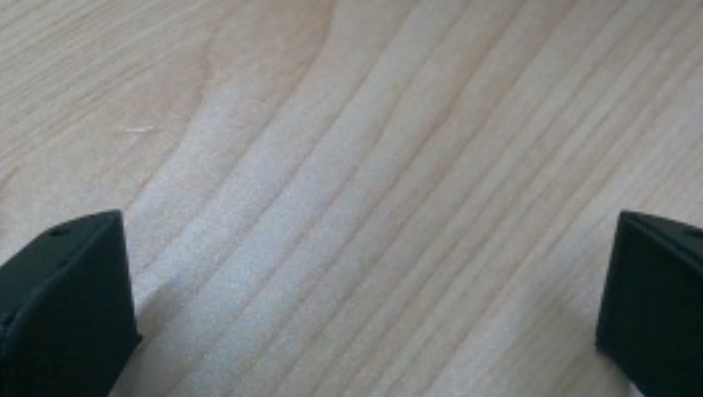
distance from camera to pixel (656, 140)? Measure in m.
0.123
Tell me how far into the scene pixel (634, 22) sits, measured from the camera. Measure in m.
0.139
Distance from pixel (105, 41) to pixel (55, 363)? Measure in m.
0.087
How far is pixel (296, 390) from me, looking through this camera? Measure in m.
0.094
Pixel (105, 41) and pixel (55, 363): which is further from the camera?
pixel (105, 41)
